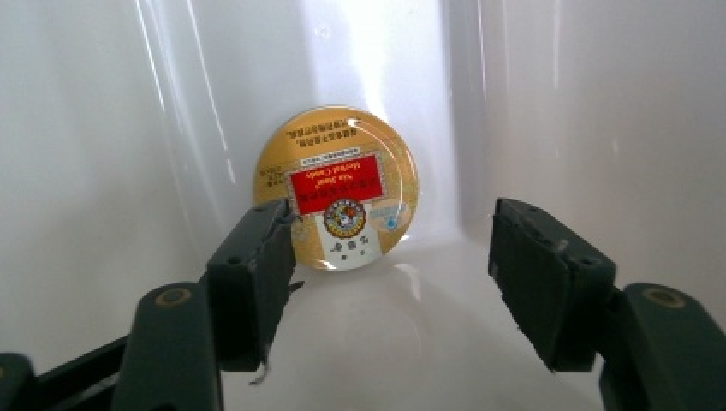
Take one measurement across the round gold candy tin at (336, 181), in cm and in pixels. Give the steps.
Actual size ≈ 6.9 cm
Endpoints: (292, 118), (386, 251)
Size in the image = √((386 − 292)² + (251 − 118)²) = 163 px
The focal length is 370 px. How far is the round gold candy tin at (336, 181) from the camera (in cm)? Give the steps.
Distance from the camera = focal length × actual size ÷ size in the image = 370 × 6.9 ÷ 163 = 15.7 cm
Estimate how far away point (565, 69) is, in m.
0.18
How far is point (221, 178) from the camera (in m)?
0.17
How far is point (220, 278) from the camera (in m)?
0.07
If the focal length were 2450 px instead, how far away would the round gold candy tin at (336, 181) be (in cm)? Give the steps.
Distance from the camera = focal length × actual size ÷ size in the image = 2450 × 6.9 ÷ 163 = 103.7 cm
